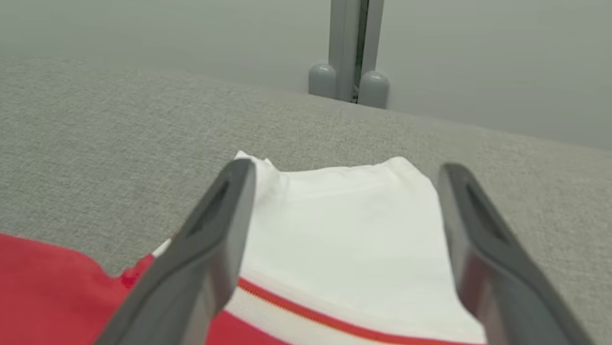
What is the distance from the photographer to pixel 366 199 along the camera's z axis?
0.238m

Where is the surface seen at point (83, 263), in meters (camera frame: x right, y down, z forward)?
(-0.088, 0.036, 0.195)

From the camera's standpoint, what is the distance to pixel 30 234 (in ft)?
0.713

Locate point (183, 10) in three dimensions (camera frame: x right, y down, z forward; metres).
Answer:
(-0.164, -0.218, 0.630)

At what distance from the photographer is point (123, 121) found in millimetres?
294

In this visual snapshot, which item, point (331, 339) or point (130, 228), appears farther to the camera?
point (130, 228)

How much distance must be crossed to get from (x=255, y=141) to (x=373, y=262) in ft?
0.372

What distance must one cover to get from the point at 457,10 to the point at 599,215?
348 millimetres

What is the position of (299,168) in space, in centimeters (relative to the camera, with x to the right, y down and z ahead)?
(-0.4, -0.3, 26.1)

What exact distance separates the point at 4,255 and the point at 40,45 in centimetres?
66.9

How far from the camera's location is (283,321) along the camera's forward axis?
0.573ft

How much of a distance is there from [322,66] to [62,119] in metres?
0.376

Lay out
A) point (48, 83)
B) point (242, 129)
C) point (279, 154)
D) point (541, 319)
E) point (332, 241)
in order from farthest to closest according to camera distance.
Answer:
1. point (48, 83)
2. point (242, 129)
3. point (279, 154)
4. point (332, 241)
5. point (541, 319)

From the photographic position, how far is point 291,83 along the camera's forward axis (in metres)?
0.647

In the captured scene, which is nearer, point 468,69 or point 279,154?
point 279,154

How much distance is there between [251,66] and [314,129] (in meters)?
0.380

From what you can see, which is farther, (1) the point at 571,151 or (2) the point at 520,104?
(2) the point at 520,104

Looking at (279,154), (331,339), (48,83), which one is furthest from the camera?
(48,83)

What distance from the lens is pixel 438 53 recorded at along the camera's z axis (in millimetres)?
556

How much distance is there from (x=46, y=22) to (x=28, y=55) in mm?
395

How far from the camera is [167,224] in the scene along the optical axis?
224 mm

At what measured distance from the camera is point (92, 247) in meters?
0.212

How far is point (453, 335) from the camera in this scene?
0.571 ft
